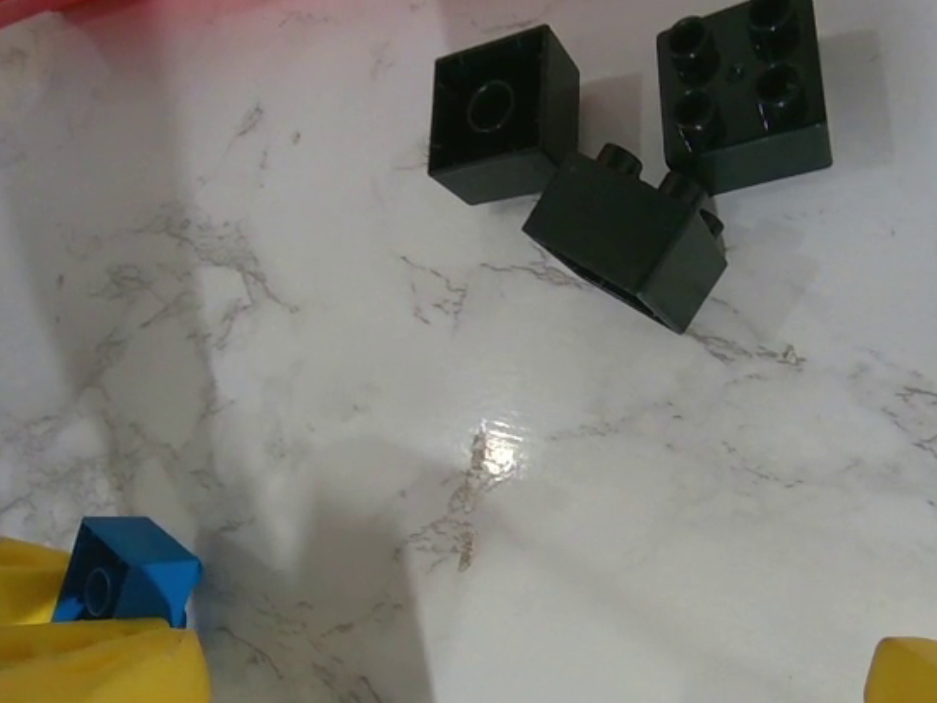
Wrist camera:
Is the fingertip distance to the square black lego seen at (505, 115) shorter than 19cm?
yes
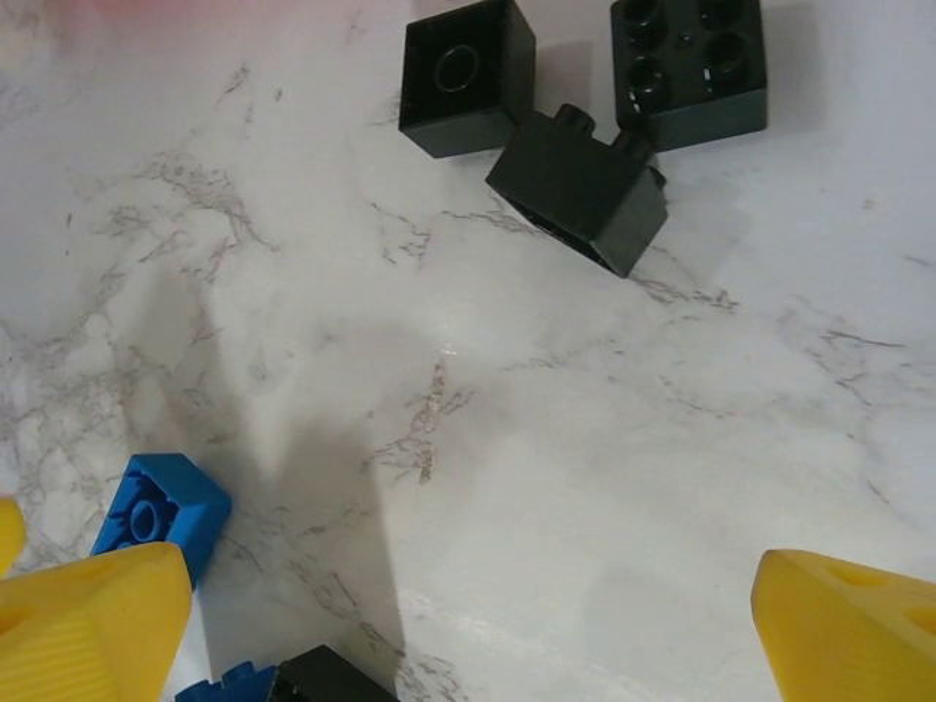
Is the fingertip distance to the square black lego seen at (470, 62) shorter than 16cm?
yes
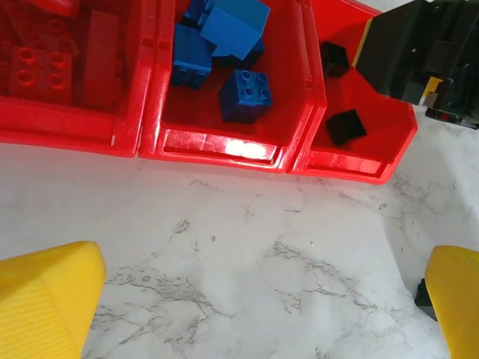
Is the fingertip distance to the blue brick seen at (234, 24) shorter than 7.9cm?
no
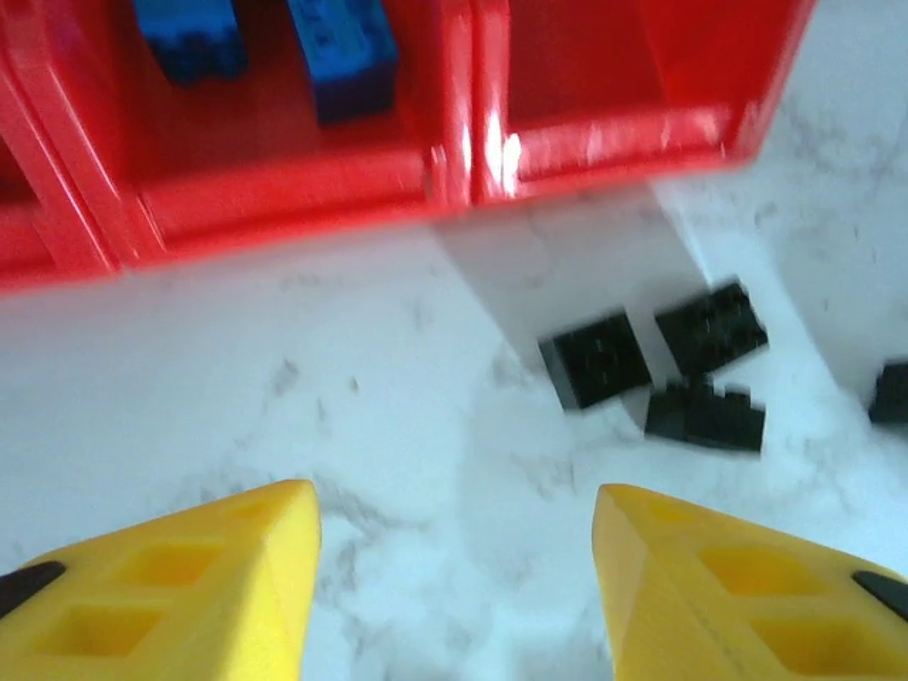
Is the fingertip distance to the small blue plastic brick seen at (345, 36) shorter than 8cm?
no
